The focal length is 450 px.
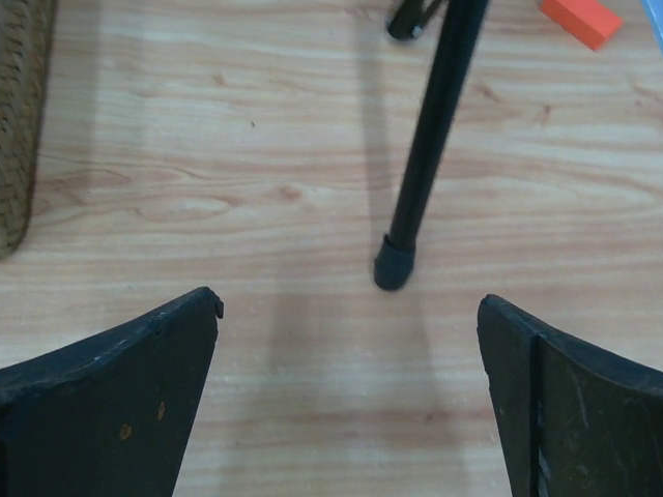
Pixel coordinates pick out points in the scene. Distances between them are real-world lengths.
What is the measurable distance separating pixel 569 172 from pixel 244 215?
0.613 feet

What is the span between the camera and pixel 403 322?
0.21 m

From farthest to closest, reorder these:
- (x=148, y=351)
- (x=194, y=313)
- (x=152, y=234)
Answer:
1. (x=152, y=234)
2. (x=194, y=313)
3. (x=148, y=351)

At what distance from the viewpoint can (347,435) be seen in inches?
7.48

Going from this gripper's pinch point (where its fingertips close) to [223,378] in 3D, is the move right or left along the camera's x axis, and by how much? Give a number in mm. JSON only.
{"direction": "left", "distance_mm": 52}

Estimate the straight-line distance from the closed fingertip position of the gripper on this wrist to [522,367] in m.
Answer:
0.06

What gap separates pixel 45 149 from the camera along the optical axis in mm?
233

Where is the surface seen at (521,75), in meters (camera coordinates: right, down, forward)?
(0.123, -0.112, 0.277)

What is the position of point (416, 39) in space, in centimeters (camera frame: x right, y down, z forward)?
(5.6, -13.5, 28.2)

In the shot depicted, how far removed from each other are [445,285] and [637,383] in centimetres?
15.2

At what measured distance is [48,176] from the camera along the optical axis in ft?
0.75

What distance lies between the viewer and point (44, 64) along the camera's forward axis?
0.829 feet

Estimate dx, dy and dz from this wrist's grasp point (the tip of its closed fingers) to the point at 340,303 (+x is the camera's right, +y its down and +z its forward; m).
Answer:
(-0.001, 0.009, 0.062)

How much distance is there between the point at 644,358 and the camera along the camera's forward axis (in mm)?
210

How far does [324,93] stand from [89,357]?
20.4 cm

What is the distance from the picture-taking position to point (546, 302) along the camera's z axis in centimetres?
21.9

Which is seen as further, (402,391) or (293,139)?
(293,139)

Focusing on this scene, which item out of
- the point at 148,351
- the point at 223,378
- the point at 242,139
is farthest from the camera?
the point at 242,139

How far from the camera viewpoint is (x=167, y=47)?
26.5 cm

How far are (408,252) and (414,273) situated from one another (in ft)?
0.08

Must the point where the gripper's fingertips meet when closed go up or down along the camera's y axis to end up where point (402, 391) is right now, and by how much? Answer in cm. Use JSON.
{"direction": "down", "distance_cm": 4.7}

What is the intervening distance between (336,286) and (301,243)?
2.8 centimetres

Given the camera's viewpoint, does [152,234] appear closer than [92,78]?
Yes

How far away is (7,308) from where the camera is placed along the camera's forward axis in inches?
7.95

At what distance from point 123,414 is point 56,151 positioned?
7.40 inches

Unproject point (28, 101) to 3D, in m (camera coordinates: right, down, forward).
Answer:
(-0.146, -0.071, 0.224)

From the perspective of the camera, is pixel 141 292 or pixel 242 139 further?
pixel 242 139
